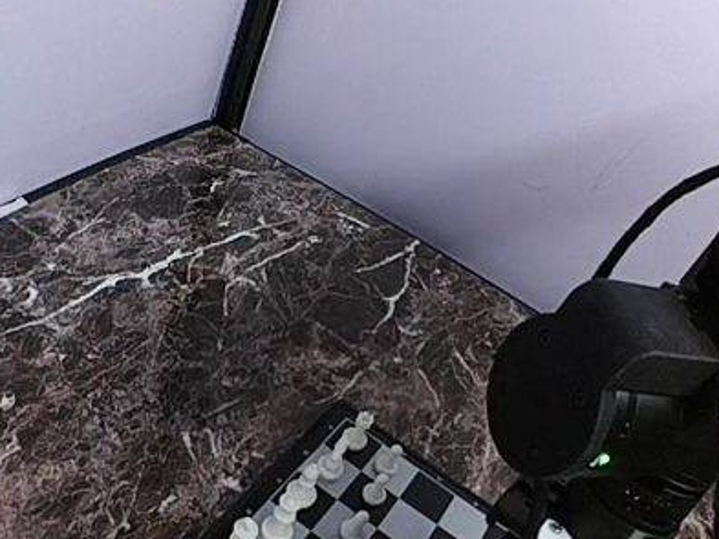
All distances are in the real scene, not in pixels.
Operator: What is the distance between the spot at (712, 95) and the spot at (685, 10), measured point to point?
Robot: They're about 9.3 centimeters apart.
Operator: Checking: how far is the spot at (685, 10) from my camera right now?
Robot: It's 54.3 centimeters away.
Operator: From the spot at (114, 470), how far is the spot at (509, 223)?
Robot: ~52.4 centimeters
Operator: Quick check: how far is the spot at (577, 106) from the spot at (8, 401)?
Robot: Just about 59.9 centimeters.
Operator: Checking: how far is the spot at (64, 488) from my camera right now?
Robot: Estimated at 33.8 centimeters.
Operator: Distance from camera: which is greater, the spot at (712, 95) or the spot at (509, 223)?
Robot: The spot at (509, 223) lies farther out.
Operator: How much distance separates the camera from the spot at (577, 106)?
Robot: 63.7 centimeters from the camera.
